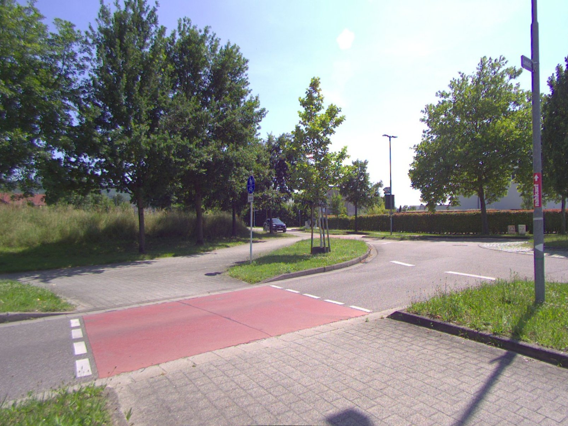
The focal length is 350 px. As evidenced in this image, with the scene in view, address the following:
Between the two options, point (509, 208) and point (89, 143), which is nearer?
point (89, 143)

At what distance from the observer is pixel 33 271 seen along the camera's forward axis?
40.0 feet

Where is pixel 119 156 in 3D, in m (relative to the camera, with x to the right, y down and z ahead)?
(-6.89, -2.27, 14.72)

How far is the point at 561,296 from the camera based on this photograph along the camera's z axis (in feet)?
17.7

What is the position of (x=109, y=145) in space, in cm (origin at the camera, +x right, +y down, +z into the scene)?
(-703, -261, 1413)

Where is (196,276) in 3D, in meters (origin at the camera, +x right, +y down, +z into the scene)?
(-2.40, 1.68, 9.62)

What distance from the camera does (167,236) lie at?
22989 millimetres

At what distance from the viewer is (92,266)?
1301cm

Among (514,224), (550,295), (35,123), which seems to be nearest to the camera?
(550,295)

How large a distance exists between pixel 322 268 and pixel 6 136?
1166cm

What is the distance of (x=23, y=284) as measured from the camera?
8583 mm

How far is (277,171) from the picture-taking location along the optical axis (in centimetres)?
3239

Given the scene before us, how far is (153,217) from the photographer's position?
82.0 ft

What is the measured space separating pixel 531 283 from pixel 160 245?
18580 mm

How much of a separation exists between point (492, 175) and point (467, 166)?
2.42m

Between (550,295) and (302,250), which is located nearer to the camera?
(550,295)

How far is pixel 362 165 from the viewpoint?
1564 inches

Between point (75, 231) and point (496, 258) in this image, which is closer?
point (496, 258)

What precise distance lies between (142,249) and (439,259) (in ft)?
43.4

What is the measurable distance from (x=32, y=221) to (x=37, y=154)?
9036 mm

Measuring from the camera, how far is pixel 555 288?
6433mm

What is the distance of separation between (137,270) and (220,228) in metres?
17.0

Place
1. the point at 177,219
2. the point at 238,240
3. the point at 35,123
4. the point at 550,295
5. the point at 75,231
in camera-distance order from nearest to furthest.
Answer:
the point at 550,295
the point at 35,123
the point at 75,231
the point at 238,240
the point at 177,219
